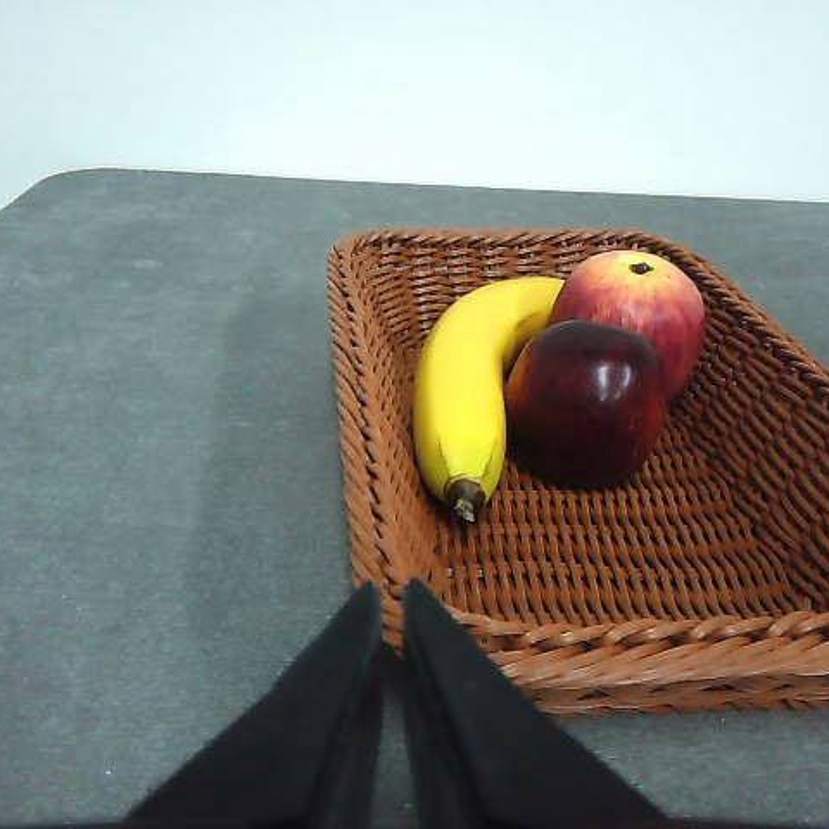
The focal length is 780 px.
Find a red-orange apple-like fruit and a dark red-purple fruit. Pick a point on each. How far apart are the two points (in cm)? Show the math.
Red-orange apple-like fruit: pixel (631, 299), depth ≈ 33.3 cm
Dark red-purple fruit: pixel (586, 403), depth ≈ 29.6 cm
Gap in the image plane ≈ 5.2 cm
Depth gap = 33.3 - 29.6 = 3.7 cm
Distance = √(gap in the image plane² + depth gap²) = √(5.2² + 3.7²) = 6.4 cm
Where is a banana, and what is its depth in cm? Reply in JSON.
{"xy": [470, 389], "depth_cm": 30.8}
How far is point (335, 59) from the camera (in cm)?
64.1
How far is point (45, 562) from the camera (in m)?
0.284
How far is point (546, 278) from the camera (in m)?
0.402
